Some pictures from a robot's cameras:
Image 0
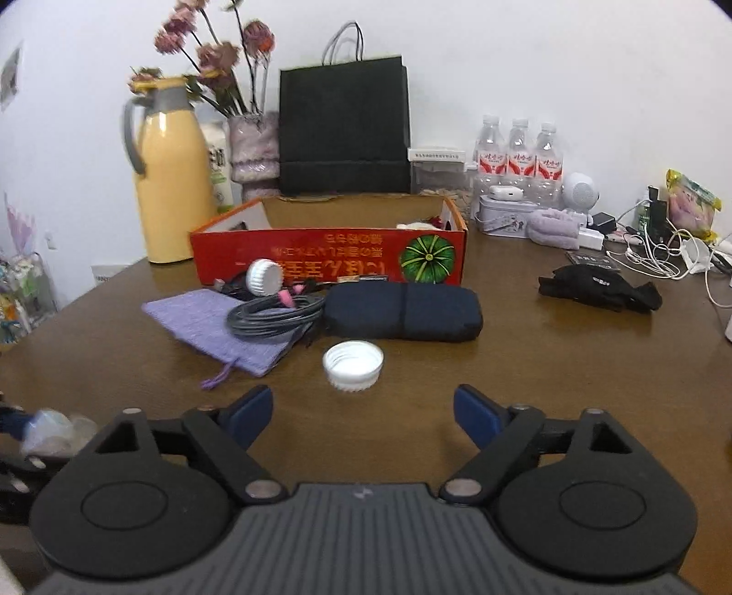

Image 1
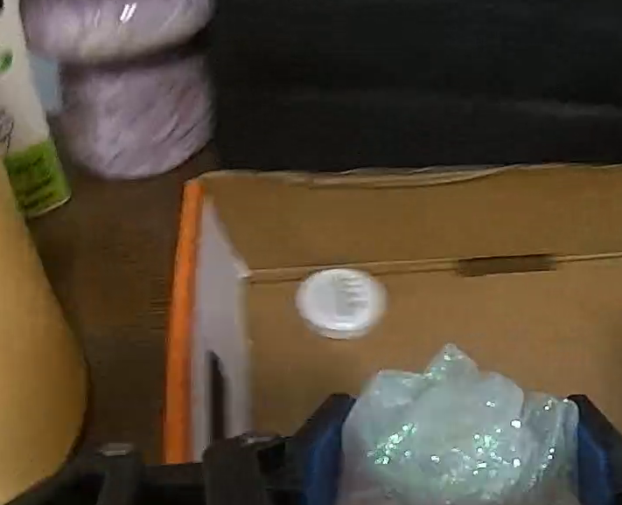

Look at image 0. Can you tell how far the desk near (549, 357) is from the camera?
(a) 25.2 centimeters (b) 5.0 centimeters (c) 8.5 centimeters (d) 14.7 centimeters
(a)
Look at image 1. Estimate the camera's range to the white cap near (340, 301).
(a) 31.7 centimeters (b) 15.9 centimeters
(a)
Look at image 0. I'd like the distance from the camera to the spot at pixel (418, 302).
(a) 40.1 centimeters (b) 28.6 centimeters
(b)
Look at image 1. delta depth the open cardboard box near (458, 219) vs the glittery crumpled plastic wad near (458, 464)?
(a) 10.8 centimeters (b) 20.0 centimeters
(b)
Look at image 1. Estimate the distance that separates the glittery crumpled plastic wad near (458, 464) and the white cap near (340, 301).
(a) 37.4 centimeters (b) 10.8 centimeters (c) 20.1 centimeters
(c)
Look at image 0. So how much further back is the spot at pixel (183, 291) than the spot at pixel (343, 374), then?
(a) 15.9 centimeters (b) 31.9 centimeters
(a)
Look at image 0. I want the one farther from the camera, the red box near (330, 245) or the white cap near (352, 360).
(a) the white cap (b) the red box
(b)
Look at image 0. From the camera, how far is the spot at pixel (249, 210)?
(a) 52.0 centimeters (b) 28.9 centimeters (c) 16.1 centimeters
(a)
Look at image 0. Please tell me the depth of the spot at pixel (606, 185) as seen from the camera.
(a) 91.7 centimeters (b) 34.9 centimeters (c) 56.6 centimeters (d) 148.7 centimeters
(c)
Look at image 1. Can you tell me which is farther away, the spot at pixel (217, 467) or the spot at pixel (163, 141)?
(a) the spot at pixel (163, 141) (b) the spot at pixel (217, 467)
(a)
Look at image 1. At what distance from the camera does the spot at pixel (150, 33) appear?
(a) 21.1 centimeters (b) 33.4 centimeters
(b)
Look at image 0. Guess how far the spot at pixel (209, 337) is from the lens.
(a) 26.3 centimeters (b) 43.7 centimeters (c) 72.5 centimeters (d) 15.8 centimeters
(a)
